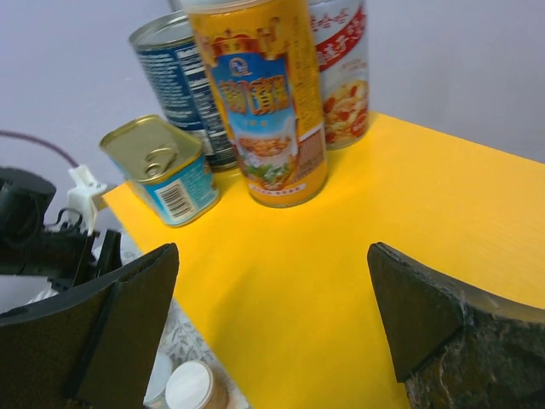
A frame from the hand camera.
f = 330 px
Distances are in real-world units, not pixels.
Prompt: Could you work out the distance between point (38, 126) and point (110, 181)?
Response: approx. 0.193 m

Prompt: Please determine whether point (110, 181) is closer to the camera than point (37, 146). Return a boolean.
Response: false

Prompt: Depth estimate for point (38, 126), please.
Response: approx. 0.665 m

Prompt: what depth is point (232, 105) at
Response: approx. 0.197 m

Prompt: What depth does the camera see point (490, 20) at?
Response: approx. 0.440 m

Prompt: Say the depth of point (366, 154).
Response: approx. 0.271 m

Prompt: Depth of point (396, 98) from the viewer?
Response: approx. 0.598 m

